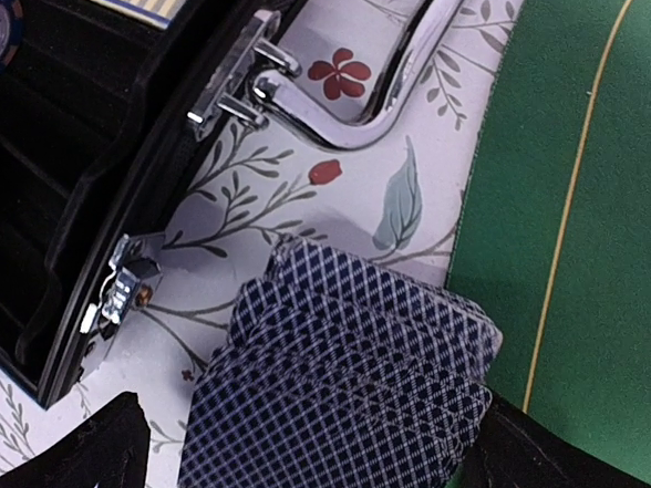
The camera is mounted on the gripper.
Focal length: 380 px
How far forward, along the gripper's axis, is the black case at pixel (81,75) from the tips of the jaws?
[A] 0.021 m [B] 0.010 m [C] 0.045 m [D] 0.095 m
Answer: C
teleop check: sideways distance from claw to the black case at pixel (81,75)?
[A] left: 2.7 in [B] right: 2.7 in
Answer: A
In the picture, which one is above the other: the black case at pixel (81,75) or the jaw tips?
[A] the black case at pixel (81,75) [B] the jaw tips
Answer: A
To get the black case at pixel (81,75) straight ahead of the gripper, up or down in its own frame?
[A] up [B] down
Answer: A
